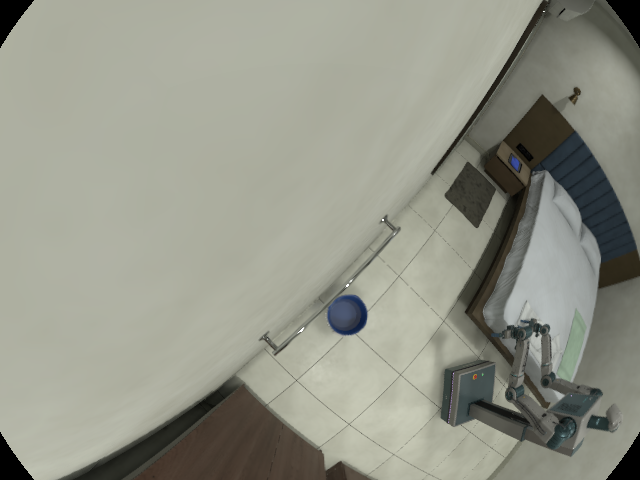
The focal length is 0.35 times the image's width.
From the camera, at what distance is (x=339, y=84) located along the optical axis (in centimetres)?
7.5

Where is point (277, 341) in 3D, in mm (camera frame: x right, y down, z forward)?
(-333, 794, 1617)

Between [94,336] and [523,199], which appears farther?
[523,199]

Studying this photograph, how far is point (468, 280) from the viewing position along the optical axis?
5.920 feet

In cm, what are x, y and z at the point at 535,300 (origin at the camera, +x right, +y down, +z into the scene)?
(167.4, 47.0, 112.9)

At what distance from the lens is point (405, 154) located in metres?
0.27

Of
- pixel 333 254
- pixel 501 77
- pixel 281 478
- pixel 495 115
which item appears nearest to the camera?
pixel 333 254

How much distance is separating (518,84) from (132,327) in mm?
2997

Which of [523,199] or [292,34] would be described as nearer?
[292,34]

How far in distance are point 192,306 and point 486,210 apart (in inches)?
109.42

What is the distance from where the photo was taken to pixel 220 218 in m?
0.09

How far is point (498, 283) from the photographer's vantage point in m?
1.36

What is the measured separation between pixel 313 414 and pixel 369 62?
2003mm

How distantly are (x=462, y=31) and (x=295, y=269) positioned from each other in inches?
12.01

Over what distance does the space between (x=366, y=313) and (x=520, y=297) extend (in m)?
1.19

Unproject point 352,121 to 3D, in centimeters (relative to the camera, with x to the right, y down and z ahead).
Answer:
(1.7, -6.3, 10.7)

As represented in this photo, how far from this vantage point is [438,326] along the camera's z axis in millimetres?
1672

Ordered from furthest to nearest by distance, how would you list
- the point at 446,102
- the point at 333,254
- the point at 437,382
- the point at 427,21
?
the point at 437,382 → the point at 333,254 → the point at 446,102 → the point at 427,21

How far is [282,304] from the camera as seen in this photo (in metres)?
0.43

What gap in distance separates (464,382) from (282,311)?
5.708ft

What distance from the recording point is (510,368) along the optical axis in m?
1.50

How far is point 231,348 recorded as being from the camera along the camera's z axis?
36.6 centimetres

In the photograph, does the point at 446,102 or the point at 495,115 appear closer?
the point at 446,102
